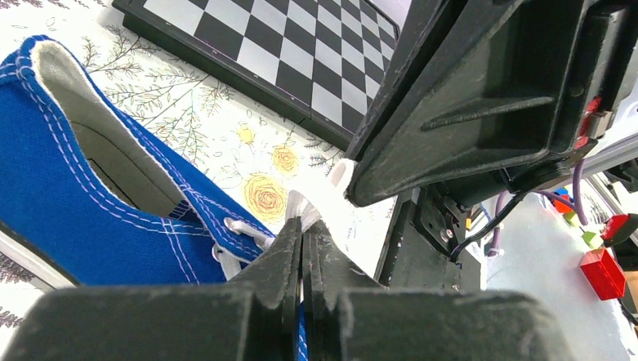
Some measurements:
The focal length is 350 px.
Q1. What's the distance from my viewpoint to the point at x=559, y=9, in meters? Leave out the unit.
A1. 0.112

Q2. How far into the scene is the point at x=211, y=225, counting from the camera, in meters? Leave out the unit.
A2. 0.135

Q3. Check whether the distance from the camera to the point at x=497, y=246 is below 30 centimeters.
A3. No.

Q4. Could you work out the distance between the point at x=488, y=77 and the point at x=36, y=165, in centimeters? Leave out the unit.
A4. 16.9

